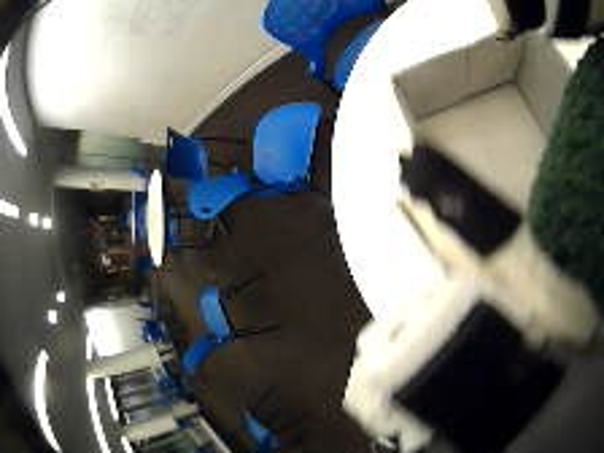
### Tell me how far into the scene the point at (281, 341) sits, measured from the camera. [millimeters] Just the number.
1956

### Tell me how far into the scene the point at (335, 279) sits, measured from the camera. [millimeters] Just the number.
1524

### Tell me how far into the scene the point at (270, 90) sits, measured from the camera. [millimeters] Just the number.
2011

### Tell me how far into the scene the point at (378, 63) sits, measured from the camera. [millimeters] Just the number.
348

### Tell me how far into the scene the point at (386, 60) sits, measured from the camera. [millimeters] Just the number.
335

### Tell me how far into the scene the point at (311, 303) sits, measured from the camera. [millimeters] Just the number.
1686

